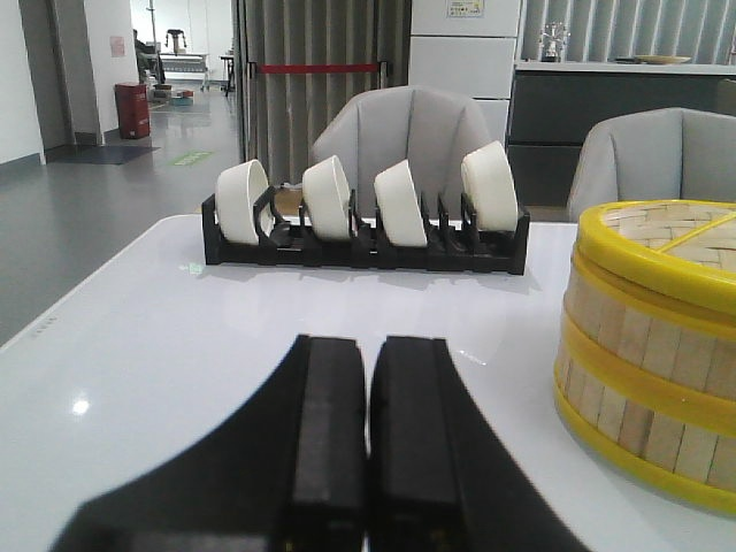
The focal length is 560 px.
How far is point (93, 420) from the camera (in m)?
0.420
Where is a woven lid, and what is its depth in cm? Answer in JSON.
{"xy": [673, 247], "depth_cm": 35.2}
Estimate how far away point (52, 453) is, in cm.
38.6
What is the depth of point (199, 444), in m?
0.078
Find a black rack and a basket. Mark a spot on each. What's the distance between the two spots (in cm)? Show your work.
Black rack: pixel (466, 247), depth ~ 72.3 cm
Basket: pixel (645, 367), depth ~ 35.2 cm
Gap across the image ~ 8.9 cm
Depth gap = 72.3 - 35.2 = 37.1 cm
Total distance = sqrt(gap across the image**2 + depth gap**2) = sqrt(8.9**2 + 37.1**2) = 38.2 cm
